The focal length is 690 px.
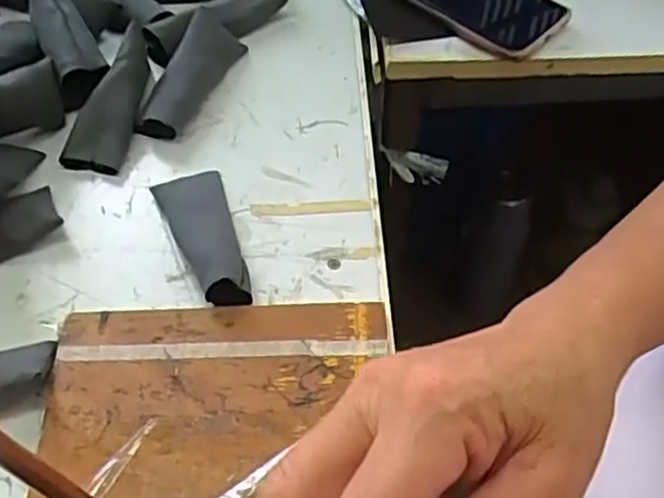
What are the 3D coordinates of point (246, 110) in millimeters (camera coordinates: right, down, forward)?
(-60, -98, 506)

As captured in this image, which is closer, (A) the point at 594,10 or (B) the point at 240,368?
(B) the point at 240,368

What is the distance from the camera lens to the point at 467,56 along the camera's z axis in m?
0.529

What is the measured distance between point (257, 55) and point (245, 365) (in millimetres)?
271

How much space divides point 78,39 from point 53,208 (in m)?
0.129

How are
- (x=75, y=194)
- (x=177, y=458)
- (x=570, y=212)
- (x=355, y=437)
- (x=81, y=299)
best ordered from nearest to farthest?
(x=355, y=437), (x=177, y=458), (x=81, y=299), (x=75, y=194), (x=570, y=212)

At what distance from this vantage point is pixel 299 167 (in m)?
0.474

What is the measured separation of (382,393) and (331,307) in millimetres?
207

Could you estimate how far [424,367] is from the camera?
0.592 ft

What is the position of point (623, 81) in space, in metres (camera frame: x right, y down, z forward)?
(0.237, -0.136, 0.559)

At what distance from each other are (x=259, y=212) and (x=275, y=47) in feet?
0.543

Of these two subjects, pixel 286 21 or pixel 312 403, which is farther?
pixel 286 21

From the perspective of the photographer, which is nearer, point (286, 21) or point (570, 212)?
point (286, 21)

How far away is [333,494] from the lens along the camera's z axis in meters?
0.179

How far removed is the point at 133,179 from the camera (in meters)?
0.468

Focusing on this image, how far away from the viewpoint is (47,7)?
49.7cm

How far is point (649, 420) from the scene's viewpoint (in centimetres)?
31.3

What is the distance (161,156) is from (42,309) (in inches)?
5.20

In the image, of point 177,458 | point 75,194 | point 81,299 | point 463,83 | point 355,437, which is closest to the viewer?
point 355,437

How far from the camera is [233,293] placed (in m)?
0.390

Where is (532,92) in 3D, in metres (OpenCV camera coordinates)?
(0.168, -0.130, 0.578)

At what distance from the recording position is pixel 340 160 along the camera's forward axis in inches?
18.67

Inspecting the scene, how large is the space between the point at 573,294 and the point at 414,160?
399 mm
